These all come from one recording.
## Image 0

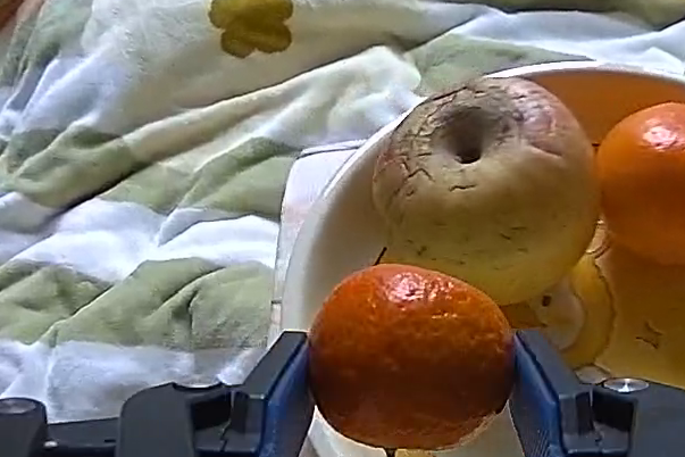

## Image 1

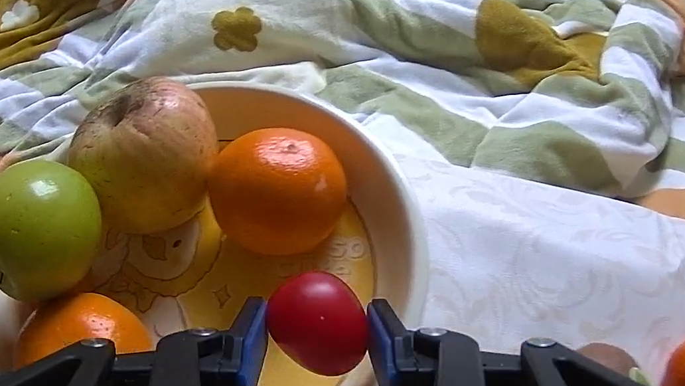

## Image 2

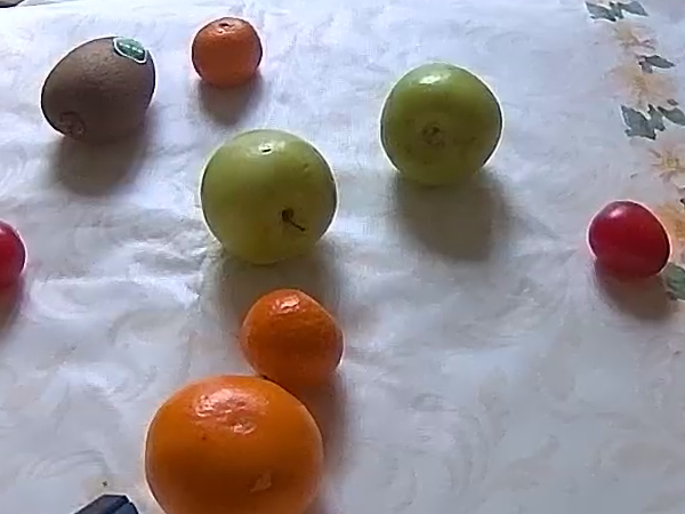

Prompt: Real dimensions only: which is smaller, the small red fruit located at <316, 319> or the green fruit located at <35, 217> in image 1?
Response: the small red fruit

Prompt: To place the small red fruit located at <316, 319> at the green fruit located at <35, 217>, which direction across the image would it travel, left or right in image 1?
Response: left

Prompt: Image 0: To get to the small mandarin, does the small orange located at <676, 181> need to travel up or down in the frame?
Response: down

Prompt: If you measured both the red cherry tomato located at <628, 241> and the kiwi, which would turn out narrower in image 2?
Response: the red cherry tomato

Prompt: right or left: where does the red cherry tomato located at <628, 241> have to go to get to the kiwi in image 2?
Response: left

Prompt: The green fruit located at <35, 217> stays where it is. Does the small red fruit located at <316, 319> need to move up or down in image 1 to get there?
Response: up

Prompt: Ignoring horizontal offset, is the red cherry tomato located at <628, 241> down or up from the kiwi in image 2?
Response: down

